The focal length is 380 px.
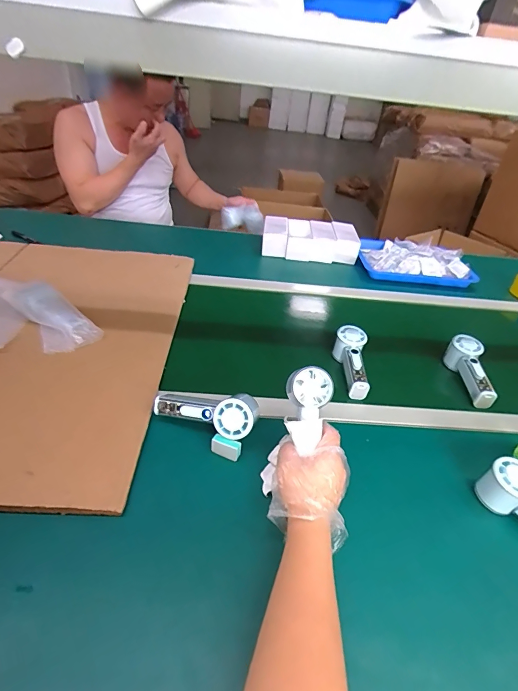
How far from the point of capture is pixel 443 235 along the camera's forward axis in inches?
84.99

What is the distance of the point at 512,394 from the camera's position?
728 millimetres

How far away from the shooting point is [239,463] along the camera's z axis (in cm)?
53.5

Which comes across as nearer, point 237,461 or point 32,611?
point 32,611

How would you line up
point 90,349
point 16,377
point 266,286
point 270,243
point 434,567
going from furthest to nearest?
point 270,243, point 266,286, point 90,349, point 16,377, point 434,567

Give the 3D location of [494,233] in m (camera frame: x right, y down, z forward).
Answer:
(1.272, -0.604, 2.046)

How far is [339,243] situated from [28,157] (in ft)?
4.689

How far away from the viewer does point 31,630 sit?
0.369m

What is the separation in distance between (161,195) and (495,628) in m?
1.397

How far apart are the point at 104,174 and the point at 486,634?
133.0 cm

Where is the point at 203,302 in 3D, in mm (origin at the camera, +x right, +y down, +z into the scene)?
(-135, -106, 920)

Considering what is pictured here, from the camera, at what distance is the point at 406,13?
1.377ft

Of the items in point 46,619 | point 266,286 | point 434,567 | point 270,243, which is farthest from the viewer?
point 270,243

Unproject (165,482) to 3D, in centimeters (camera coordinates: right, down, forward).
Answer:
(-12.5, 18.2, 50.5)

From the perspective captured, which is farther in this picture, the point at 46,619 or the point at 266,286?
the point at 266,286

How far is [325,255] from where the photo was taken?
3.637 feet

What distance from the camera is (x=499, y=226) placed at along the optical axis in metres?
2.010

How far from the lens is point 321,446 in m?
0.488

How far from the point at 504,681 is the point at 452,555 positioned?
13.0 centimetres

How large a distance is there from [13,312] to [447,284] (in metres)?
1.040

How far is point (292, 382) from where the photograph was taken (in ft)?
1.686

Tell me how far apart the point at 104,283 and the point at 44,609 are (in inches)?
25.07
